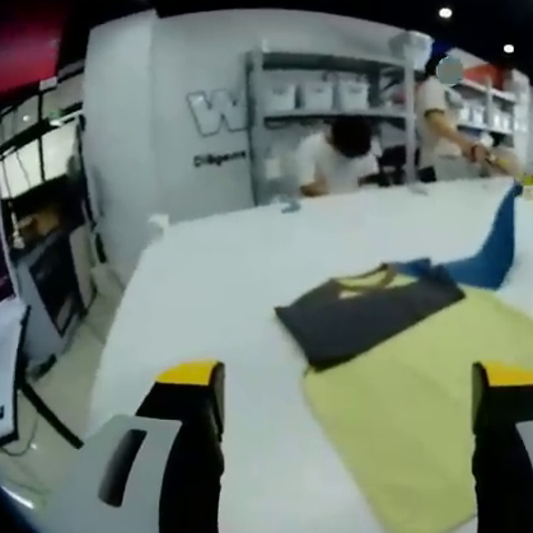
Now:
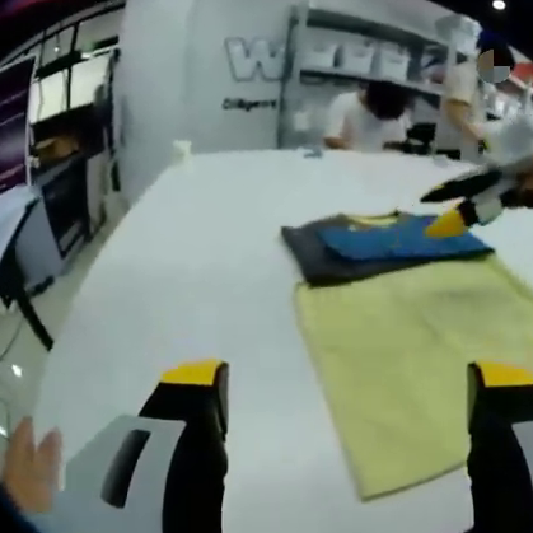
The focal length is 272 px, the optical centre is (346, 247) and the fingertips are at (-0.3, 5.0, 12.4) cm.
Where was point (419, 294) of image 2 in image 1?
[422, 352]
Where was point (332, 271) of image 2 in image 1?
[336, 350]
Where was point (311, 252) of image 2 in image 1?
[310, 332]
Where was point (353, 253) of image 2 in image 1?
[351, 325]
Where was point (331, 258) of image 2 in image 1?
[332, 336]
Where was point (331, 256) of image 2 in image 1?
[331, 333]
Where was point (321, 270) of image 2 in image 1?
[324, 350]
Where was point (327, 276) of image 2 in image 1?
[332, 356]
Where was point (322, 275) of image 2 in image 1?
[326, 356]
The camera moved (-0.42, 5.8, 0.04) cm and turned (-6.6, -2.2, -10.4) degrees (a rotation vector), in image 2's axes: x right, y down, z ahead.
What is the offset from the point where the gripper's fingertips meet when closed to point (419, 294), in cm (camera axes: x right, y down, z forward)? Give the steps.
Match in image 1: (422, 352)
Lens distortion: too large to triangulate
Depth by eye ≈ 33.8 cm
Right of the camera ≈ 9.4 cm
Down from the camera ≈ 6.1 cm
Offset = (right, down, depth) - fingertips = (9.4, 6.1, 33.8) - (-0.3, 5.0, 12.4) = (9.7, 1.1, 21.4) cm
Between the fingers? no
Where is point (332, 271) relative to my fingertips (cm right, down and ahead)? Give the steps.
Match in image 1: (336, 350)
Lens distortion: too large to triangulate
Depth by eye ≈ 34.6 cm
Right of the camera = (x - centre x) * depth / focal length = (332 - 346) * 34.6 / 272 = -1.8 cm
Down from the camera = (y - centre y) * depth / focal length = (271 - 247) * 34.6 / 272 = 3.1 cm
Offset = (right, down, depth) - fingertips = (-1.8, 3.1, 34.6) - (-0.3, 5.0, 12.4) = (-1.5, -1.9, 22.2) cm
Between the fingers? no
